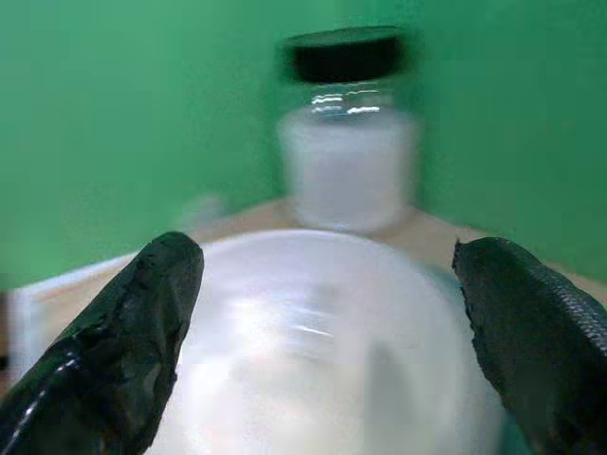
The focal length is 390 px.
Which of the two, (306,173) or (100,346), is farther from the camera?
(306,173)

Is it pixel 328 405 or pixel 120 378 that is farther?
pixel 328 405

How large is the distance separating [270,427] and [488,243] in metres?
0.138

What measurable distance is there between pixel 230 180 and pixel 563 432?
1.110 feet

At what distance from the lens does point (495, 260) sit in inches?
3.26

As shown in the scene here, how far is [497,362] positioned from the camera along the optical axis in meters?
0.081

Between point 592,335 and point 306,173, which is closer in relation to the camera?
point 592,335

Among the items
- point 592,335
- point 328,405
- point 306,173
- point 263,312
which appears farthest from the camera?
point 306,173

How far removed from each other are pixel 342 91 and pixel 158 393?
0.817ft

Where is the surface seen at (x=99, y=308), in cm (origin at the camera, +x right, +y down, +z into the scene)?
(-3.5, 1.5, 6.5)

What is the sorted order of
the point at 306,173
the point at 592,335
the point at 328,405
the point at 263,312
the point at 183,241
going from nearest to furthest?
the point at 592,335 < the point at 183,241 < the point at 328,405 < the point at 263,312 < the point at 306,173

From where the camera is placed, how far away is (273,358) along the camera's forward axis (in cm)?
20.4

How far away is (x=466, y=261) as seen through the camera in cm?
9.5

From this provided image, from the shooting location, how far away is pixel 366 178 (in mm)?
314

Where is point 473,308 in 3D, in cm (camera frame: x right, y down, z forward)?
(4.0, 2.1, 9.1)

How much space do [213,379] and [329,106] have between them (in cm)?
20.0

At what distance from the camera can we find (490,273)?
0.274 feet

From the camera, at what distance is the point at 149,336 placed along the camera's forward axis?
0.070 metres

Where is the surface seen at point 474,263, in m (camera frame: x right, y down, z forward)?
(0.040, 0.010, 0.091)

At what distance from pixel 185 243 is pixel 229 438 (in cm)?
12.7

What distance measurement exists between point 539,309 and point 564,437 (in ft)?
0.067

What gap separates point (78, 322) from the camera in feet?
0.207

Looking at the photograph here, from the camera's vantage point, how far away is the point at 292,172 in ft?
1.030
